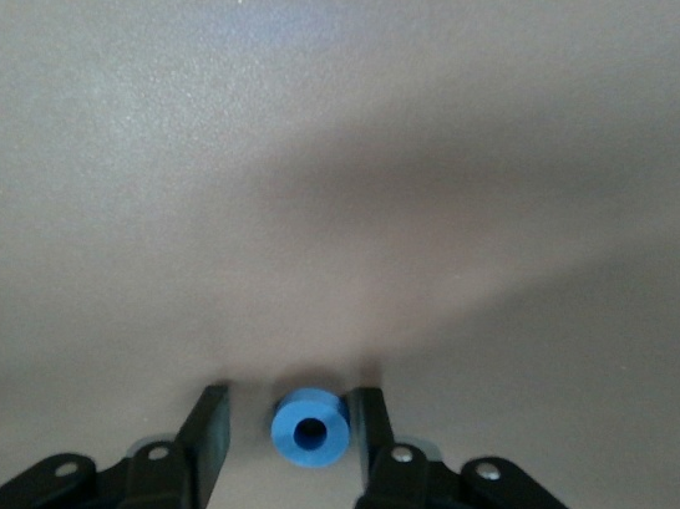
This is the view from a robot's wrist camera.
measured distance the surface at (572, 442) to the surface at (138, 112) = 0.170 m
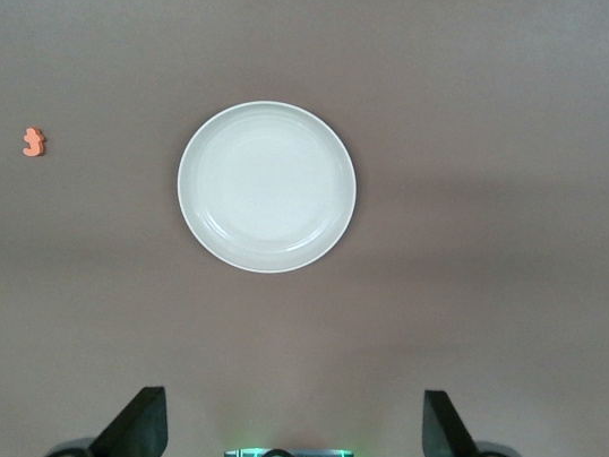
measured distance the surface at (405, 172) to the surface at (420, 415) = 0.374 m
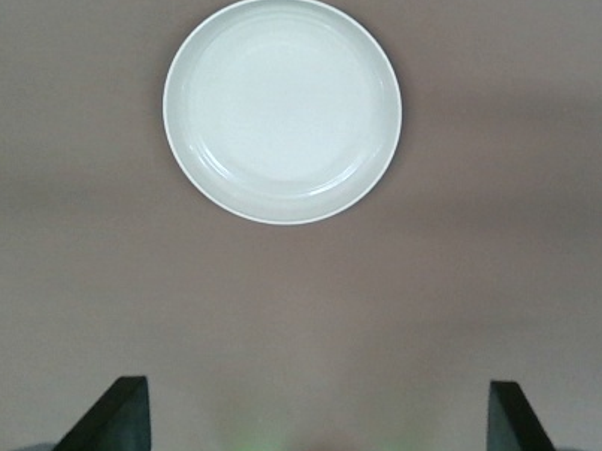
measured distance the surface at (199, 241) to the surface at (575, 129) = 0.367 m
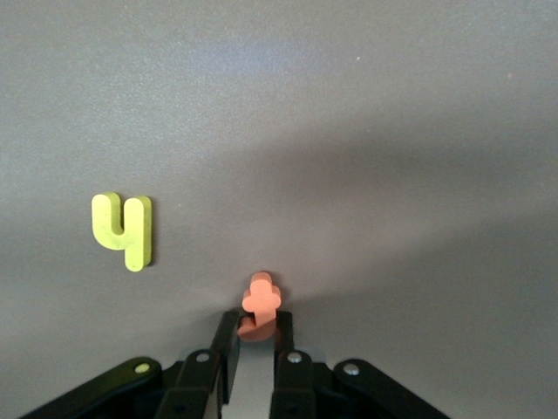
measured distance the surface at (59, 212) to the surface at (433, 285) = 0.172 m
